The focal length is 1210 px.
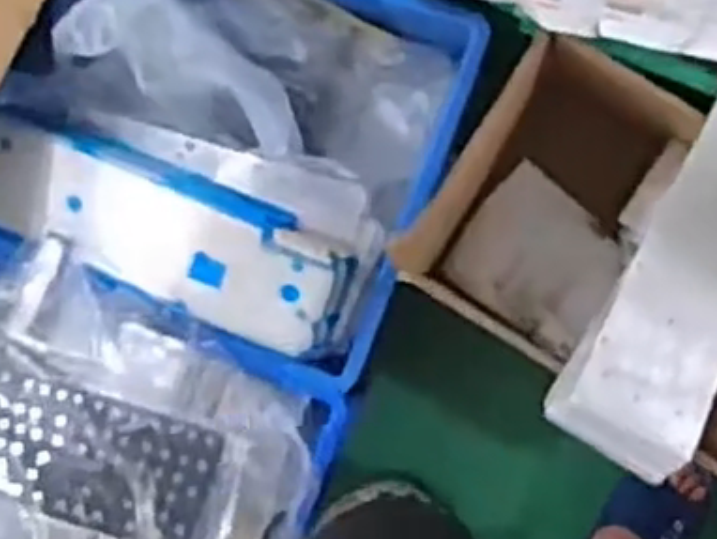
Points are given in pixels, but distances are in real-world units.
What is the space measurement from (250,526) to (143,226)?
33.1cm

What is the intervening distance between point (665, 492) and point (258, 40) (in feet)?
2.402

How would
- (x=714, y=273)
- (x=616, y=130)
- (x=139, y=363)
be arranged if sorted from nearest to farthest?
(x=714, y=273), (x=139, y=363), (x=616, y=130)

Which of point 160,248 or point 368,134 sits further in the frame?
point 368,134

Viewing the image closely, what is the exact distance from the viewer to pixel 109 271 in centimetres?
127.7

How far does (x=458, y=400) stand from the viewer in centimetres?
148.9

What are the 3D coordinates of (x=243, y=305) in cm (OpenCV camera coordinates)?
(-11.9, 3.7, 125.3)

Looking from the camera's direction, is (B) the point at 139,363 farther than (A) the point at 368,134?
No

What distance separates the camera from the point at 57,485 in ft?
3.936

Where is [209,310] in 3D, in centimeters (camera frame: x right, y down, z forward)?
(-15.5, 4.3, 126.4)

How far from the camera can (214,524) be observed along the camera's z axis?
121.7 cm

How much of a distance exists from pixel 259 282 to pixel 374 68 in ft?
1.136

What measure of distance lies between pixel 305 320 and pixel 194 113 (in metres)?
0.253

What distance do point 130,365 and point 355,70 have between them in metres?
0.456

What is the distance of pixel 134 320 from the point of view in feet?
4.141

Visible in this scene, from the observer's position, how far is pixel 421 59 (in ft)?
4.730

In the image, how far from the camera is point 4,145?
52.69 inches

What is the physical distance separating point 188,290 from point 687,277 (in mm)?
504

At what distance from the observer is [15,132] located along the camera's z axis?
1339 mm

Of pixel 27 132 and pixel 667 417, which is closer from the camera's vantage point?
pixel 667 417

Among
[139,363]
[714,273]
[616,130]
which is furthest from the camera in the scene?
[616,130]

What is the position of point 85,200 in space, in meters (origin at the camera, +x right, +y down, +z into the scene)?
(-0.286, -0.072, 1.292)

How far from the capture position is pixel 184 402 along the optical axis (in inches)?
49.73
